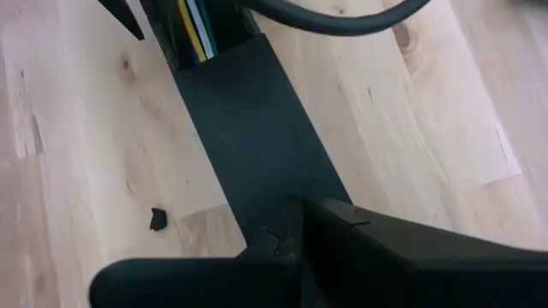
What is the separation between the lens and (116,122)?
0.184 meters

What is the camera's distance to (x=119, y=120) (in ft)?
0.604

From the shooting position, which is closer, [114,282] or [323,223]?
[114,282]

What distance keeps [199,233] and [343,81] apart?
0.438 ft

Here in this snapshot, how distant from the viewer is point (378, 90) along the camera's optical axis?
181mm

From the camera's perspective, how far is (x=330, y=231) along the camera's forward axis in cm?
7.4

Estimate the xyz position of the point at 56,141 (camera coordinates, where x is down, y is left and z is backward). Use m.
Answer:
(-0.009, 0.147, -0.184)

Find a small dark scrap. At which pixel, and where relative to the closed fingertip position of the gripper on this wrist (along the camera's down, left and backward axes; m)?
(158, 219), offset (0.021, 0.082, -0.060)

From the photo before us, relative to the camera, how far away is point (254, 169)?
0.386 feet

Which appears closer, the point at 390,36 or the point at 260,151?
the point at 260,151

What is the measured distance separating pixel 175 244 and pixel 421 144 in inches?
6.53

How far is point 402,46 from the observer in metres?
0.185

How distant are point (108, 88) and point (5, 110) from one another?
7.2 cm

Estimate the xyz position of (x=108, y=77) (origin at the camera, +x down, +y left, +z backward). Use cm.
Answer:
(-5.3, 11.5, -18.9)

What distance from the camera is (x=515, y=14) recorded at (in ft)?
0.609

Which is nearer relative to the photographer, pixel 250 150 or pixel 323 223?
pixel 323 223

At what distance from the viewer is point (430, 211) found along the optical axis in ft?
0.551

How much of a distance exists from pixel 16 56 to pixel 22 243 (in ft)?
0.423
